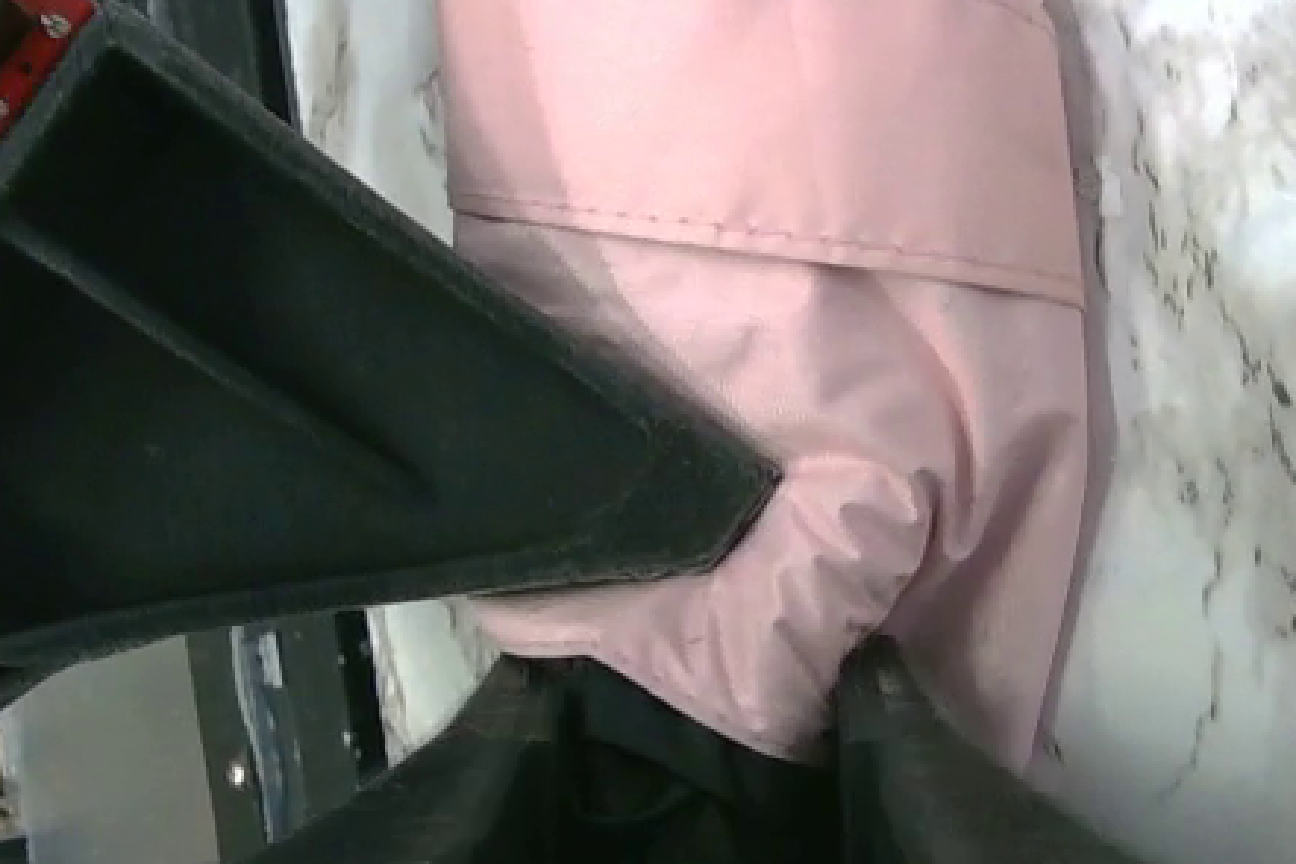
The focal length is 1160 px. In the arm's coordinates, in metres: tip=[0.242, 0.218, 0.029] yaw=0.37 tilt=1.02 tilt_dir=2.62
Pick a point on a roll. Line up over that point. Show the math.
Roll: pixel (762, 95)
Spot straight below the gripper: (840, 635)
Offset right in the image ≈ 0.014 m, ignoring height (the point only appears left of the landing spot because of the viewpoint)
Offset up in the image ≈ 0.067 m
Image right, in the arm's axes = (cos(yaw), sin(yaw)) = (cos(0.37), sin(0.37)) = (0.932, 0.362)
Image up, in the arm's axes = (-sin(yaw), cos(yaw)) = (-0.362, 0.932)
Move = offset right * image right + offset up * image up = 0.014 * (0.932, 0.362) + 0.067 * (-0.362, 0.932) = (-0.011, 0.068) m
Target = tip + move = (0.242, 0.218) + (-0.011, 0.068) = (0.231, 0.286) m
Distance to move = sqrt((-0.011)^2 + 0.068^2) = 0.069 m
Lined up before the move (within 0.02 m)? 0.069 >= 0.02, so no
